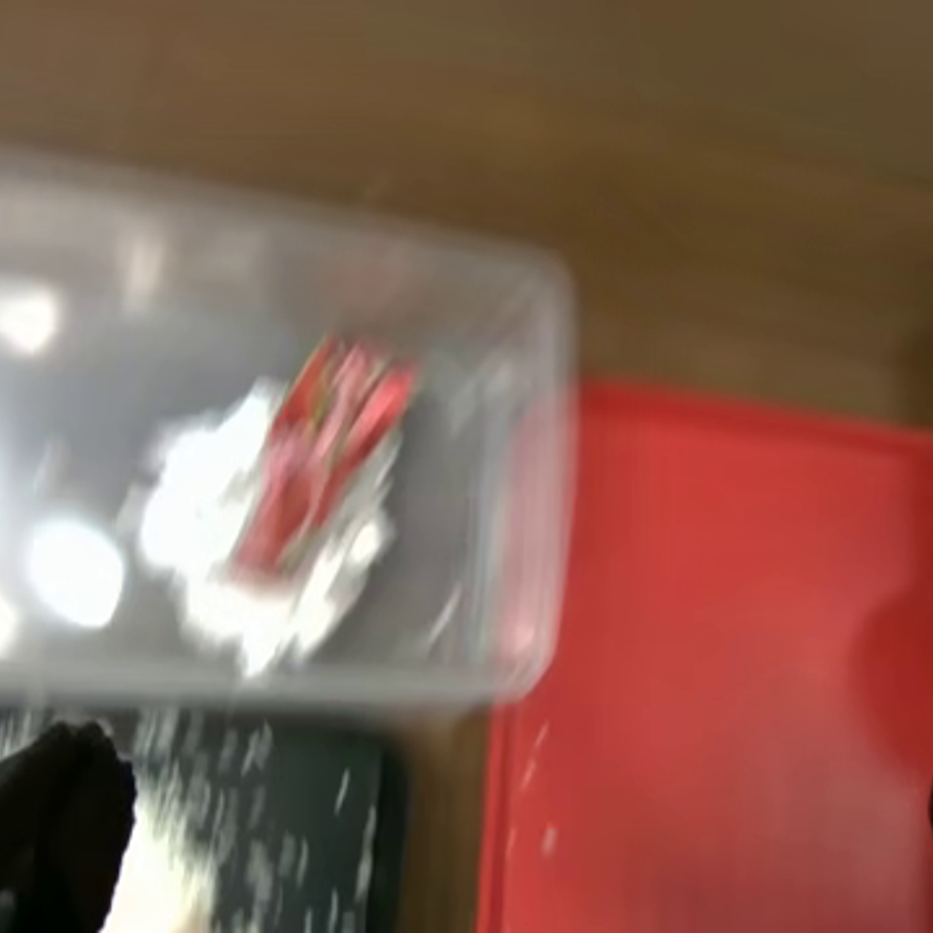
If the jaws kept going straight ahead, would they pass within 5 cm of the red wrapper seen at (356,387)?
no
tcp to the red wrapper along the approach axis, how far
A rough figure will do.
32 cm
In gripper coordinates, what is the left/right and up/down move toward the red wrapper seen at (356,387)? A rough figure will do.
9 cm to the left; 7 cm down
